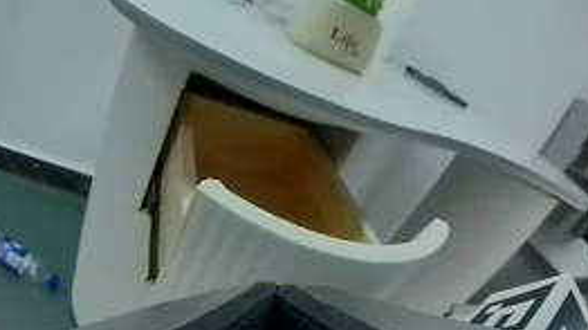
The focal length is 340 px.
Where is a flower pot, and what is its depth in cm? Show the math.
Pixel: (331, 28)
Opposite edges: (298, 11), (376, 50)
Span in pixels = √((376 - 298)² + (50 - 11)²) = 87 px
True span ≈ 11.6 cm
Distance = focal length · true span / span in pixels = 340 · 11.6 / 87 = 45.3 cm
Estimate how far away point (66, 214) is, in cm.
86.4
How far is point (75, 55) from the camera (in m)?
0.777
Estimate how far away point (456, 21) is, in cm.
88.8
